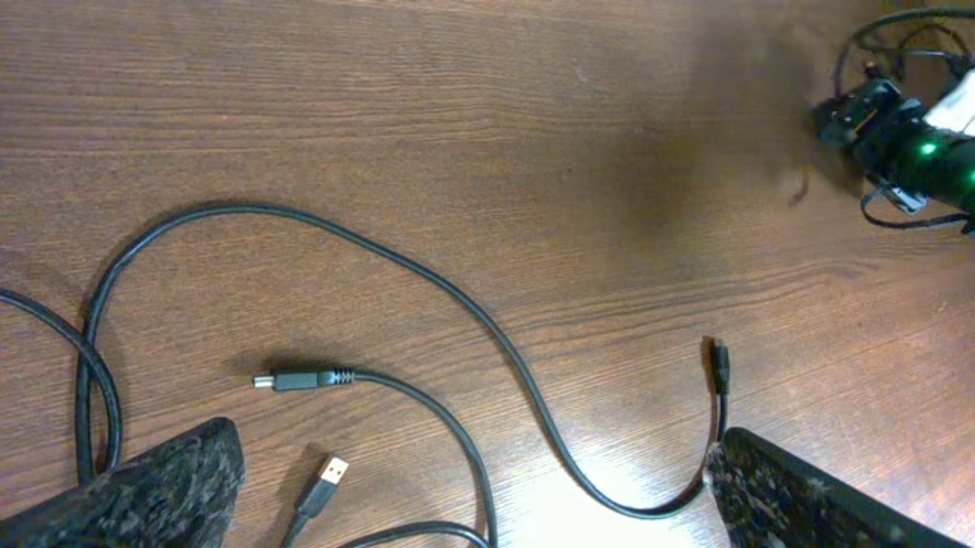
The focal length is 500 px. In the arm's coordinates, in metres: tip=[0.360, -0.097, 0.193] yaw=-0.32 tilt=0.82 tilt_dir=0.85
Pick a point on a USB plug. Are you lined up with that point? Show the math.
USB plug: pixel (328, 480)
Spot straight below the gripper: (345, 429)
Error right in the image: about -0.008 m
Error up in the image: about -0.026 m
Image right, in the arm's axes = (cos(yaw), sin(yaw)) = (cos(-0.32), sin(-0.32)) = (0.949, -0.315)
Image up, in the arm's axes = (-sin(yaw), cos(yaw)) = (0.315, 0.949)
Move = error right * image right + error up * image up = -0.008 * (0.949, -0.315) + (-0.026) * (0.315, 0.949) = (-0.016, -0.022) m
Goal = tip + move = (0.360, -0.097) + (-0.016, -0.022) = (0.344, -0.119) m
Distance to move = sqrt((-0.016)^2 + (-0.022)^2) = 0.027 m
Lined up (within 0.02 m)? 0.027 >= 0.02, so no
